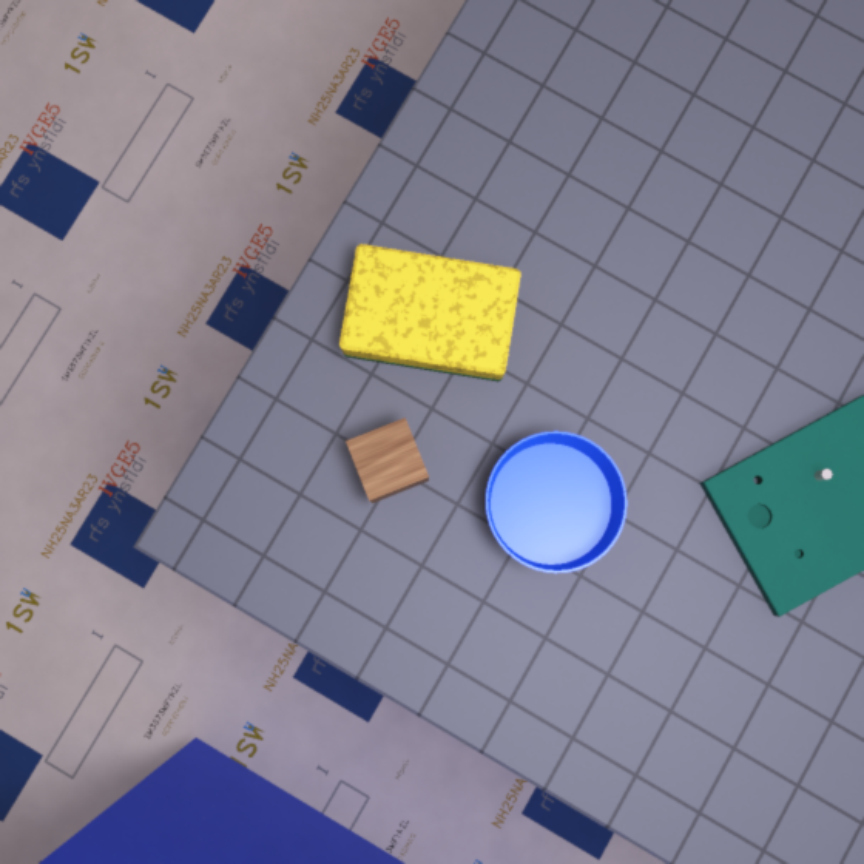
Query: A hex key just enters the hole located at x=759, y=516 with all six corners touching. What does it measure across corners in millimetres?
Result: About 13 mm
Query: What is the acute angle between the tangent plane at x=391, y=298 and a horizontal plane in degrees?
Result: About 0 deg
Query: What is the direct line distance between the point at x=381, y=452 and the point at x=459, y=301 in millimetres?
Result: About 88 mm
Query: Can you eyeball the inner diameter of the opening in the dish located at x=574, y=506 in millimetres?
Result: About 69 mm
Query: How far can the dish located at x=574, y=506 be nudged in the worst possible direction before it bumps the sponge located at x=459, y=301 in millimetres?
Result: About 35 mm
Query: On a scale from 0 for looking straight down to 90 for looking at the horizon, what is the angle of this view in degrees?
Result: About 6 deg
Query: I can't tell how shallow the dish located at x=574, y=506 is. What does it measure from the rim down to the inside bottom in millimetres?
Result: About 24 mm
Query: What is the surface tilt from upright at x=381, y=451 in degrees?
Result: About 90 deg
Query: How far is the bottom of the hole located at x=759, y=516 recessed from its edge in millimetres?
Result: About 4 mm
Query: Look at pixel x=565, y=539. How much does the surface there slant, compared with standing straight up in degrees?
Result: About 90 deg
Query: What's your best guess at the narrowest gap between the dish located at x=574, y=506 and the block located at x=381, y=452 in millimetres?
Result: About 30 mm
